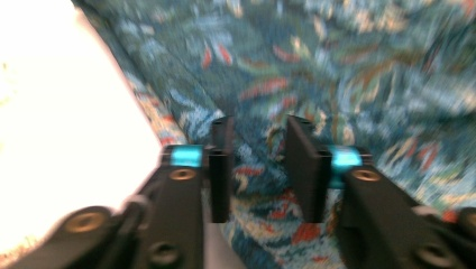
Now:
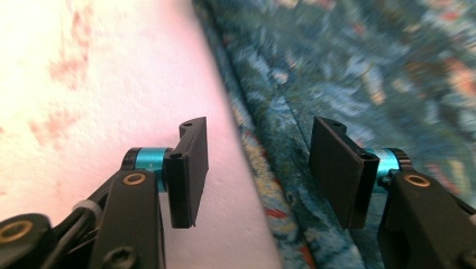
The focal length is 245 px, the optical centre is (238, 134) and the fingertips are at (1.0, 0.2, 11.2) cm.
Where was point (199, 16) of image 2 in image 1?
[93, 25]
